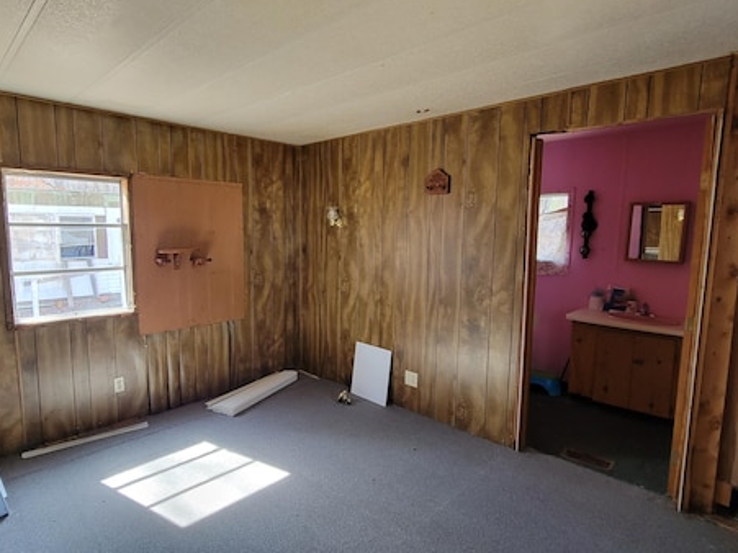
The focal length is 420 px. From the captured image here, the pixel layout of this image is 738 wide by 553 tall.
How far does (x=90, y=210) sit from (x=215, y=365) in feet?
5.36

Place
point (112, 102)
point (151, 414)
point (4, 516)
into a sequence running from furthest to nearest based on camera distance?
1. point (151, 414)
2. point (112, 102)
3. point (4, 516)

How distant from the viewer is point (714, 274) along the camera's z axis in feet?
7.79

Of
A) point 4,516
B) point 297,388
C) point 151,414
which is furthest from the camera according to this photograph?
point 297,388

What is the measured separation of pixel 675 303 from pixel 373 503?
3.11 m

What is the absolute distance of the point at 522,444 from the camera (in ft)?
9.95

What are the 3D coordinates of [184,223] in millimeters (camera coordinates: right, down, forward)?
(-1525, -437, 3327)

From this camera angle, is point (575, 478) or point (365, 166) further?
point (365, 166)

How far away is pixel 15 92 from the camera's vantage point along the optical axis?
2405 mm

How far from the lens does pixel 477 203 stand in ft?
10.2

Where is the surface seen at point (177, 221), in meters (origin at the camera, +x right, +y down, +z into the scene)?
(-1.56, -0.45, 3.29)

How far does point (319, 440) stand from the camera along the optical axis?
303cm

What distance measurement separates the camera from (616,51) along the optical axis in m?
2.09

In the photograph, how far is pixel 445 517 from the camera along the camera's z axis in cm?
230

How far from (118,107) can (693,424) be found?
399cm

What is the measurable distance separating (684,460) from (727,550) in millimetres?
417

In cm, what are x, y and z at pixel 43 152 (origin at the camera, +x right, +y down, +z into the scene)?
(-214, -81, 257)

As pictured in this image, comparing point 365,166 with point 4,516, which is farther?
point 365,166

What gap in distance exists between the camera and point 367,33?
5.88 feet

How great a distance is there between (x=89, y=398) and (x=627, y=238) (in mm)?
4622

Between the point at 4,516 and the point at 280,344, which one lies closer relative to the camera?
the point at 4,516

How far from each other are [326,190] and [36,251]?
7.79 feet

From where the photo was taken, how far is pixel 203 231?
3.48 meters
